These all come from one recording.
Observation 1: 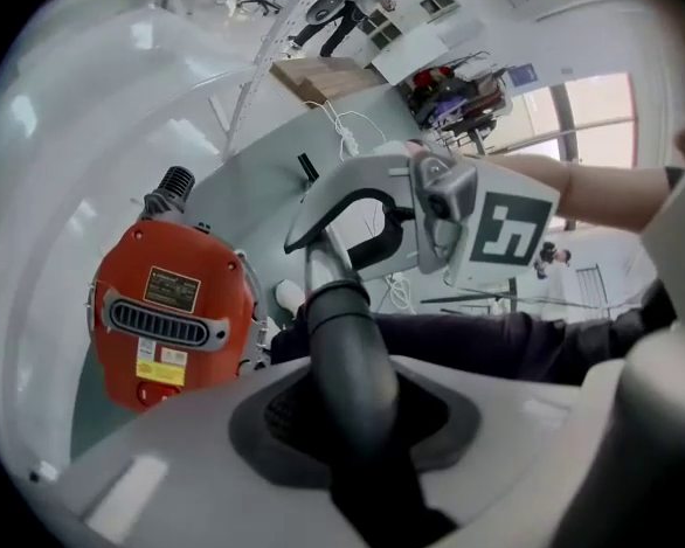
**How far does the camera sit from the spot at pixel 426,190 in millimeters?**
About 97mm.

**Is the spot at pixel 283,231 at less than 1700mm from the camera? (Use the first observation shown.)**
Yes.

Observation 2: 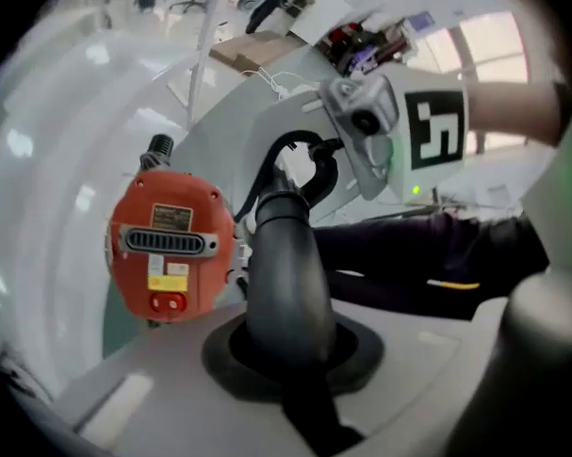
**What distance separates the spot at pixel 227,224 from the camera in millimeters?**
About 248mm.

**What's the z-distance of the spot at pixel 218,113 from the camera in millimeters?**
About 616mm.

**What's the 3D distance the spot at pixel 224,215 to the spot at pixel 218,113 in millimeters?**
About 779mm.

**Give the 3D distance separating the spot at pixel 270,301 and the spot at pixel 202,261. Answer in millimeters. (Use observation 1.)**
About 499mm.

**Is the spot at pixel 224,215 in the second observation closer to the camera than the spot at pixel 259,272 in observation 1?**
Yes.

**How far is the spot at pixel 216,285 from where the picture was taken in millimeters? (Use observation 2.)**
About 239mm.

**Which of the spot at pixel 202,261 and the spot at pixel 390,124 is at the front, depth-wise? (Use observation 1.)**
The spot at pixel 202,261.

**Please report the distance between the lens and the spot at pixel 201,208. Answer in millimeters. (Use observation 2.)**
About 205mm.

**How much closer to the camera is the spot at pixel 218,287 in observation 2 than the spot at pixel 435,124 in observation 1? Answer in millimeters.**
1871mm.

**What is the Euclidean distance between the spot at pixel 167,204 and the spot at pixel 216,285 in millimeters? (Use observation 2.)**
About 164mm.

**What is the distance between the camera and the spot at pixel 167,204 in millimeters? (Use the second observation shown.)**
About 174mm.

